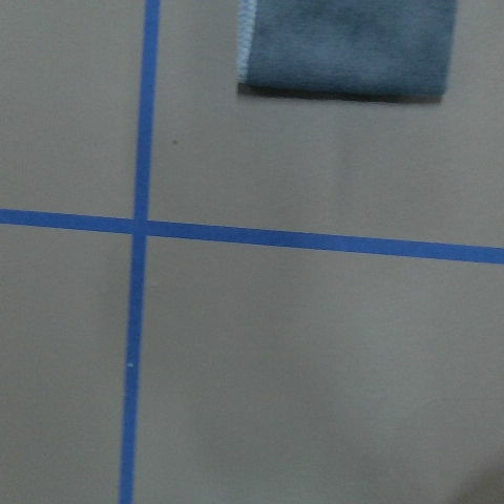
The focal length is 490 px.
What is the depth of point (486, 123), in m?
0.290
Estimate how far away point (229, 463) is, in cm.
32.3
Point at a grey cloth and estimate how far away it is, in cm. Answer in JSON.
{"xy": [333, 46], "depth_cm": 28.9}
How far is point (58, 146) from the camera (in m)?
0.323
